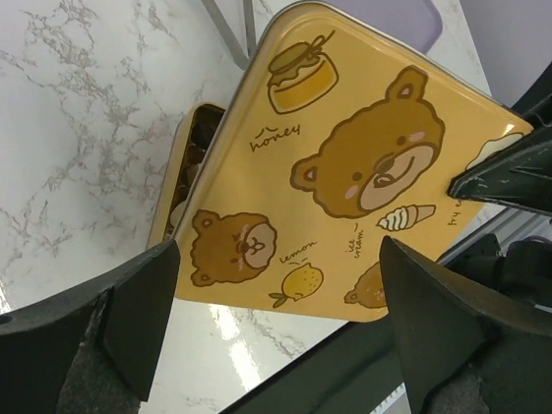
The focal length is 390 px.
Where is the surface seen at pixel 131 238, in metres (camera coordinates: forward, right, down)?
(0.393, -0.147, 0.032)

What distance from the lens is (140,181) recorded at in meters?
0.403

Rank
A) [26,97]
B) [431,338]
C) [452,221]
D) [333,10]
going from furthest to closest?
1. [26,97]
2. [452,221]
3. [333,10]
4. [431,338]

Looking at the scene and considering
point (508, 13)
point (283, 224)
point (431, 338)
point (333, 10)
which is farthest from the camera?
point (508, 13)

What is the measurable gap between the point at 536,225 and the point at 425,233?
25.54 inches

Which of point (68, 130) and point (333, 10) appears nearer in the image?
point (333, 10)

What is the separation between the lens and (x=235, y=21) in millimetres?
475

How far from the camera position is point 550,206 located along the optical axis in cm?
23.9

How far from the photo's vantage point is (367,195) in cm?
21.7

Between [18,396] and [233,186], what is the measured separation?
0.448 feet

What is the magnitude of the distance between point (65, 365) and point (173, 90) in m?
0.397

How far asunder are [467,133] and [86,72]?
36.1 cm

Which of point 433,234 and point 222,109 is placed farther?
point 222,109

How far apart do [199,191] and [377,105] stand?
9.5 cm

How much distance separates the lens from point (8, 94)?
0.354m

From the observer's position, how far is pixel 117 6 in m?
0.408

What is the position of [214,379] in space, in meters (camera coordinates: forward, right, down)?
(0.419, -0.067, 0.186)

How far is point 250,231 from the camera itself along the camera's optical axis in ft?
0.700

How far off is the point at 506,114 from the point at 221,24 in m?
0.366

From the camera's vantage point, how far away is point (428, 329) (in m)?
0.098

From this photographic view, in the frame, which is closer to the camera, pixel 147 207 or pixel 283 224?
pixel 283 224

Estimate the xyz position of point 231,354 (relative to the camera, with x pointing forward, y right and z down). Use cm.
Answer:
(43.2, -4.9, 16.4)

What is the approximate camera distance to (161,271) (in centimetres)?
12.8
